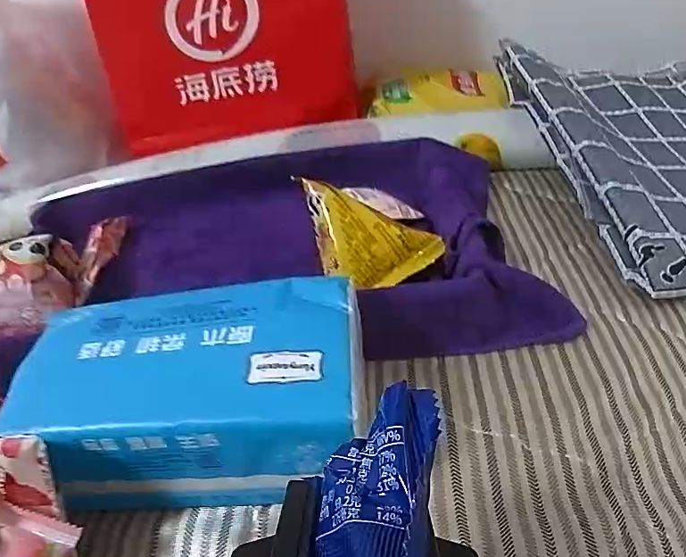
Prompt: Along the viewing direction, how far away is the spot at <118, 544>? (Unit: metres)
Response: around 0.199 m

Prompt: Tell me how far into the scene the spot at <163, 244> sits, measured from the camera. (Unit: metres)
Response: around 0.406 m

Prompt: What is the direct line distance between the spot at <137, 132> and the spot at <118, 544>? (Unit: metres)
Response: around 0.406 m

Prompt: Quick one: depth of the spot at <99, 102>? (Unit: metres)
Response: around 0.523 m

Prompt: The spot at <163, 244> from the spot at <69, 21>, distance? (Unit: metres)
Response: around 0.332 m

